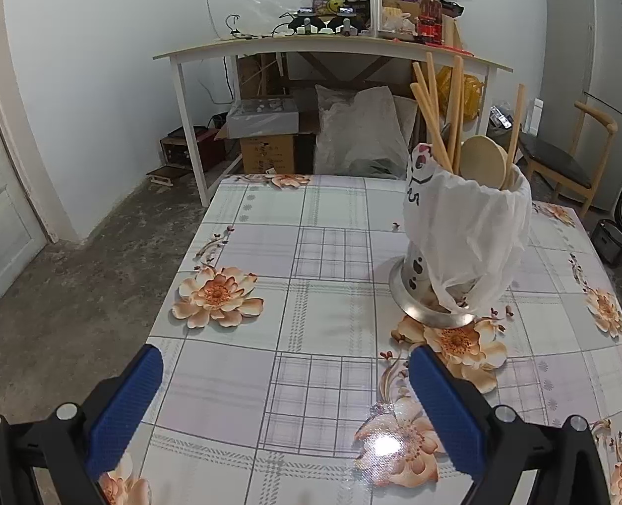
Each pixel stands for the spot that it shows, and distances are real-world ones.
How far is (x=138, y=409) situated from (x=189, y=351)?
0.222 metres

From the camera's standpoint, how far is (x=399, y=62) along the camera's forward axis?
1.532m

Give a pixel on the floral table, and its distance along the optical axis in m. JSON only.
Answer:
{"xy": [322, 329], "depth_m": 0.307}

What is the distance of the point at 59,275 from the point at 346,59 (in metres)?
1.968

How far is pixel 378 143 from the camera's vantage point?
1.439 m

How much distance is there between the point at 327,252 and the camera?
39.4 centimetres

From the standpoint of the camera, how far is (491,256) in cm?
22.8

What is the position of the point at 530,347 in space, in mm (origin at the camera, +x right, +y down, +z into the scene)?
(260, 105, 276)

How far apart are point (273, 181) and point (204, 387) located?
0.364 metres

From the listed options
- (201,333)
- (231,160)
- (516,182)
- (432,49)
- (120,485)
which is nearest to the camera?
(120,485)

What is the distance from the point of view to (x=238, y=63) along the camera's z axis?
1477 mm

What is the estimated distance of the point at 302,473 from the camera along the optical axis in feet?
0.644

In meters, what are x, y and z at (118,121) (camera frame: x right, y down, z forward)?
(-0.981, -0.702, 1.252)

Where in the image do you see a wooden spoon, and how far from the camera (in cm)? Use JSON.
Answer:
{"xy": [483, 163], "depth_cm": 25.1}

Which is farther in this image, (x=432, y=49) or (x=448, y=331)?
(x=432, y=49)

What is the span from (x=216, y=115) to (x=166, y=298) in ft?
6.612

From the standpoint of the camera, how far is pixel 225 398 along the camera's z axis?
0.805ft

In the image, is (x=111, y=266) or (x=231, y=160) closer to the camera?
(x=111, y=266)

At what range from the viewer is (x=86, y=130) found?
41.80 inches

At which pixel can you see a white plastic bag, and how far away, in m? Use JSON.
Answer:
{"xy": [466, 245], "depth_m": 0.229}
